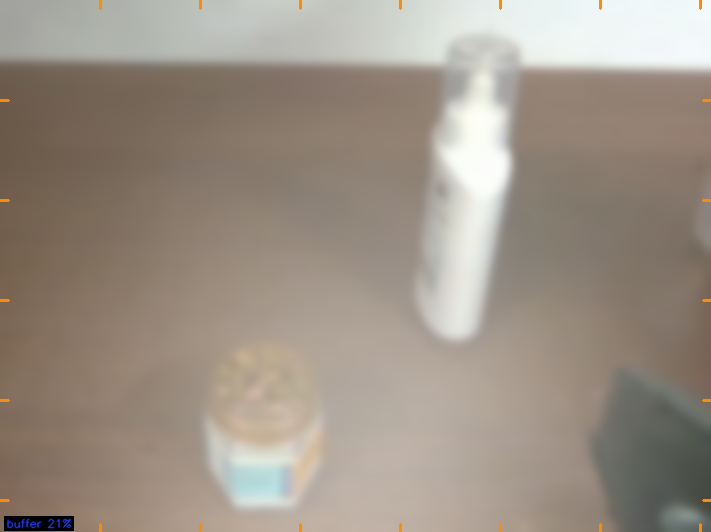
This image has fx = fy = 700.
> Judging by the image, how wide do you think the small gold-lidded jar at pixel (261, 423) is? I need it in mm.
42 mm
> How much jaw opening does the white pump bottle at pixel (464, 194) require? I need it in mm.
34 mm
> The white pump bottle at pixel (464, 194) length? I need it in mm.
145 mm
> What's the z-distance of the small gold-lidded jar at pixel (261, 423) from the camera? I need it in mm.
246 mm
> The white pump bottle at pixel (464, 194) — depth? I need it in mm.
297 mm
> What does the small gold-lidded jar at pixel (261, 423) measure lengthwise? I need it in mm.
60 mm
